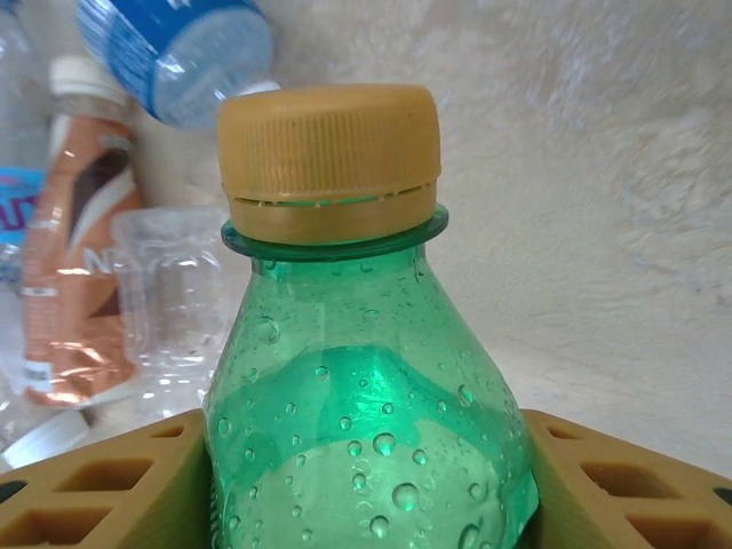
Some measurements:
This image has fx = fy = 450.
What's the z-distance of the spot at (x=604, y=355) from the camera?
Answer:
0.199 m
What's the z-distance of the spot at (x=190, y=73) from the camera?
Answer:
0.169 m
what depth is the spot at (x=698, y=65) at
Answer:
0.172 m
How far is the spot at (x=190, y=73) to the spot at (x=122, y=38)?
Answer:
0.027 m
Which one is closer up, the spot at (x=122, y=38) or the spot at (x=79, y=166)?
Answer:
the spot at (x=122, y=38)
